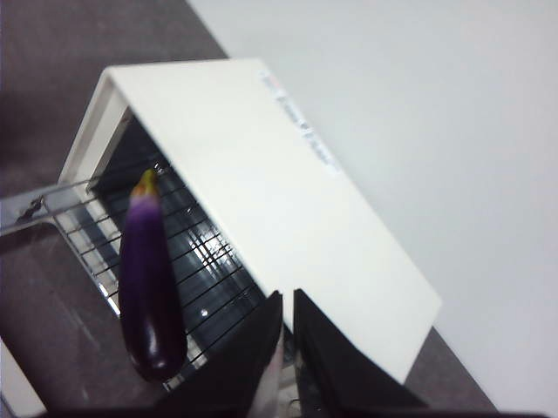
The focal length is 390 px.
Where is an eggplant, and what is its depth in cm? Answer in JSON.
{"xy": [152, 322], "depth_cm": 33.3}
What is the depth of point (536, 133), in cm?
54.8
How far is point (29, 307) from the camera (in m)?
0.378
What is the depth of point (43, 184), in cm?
45.3
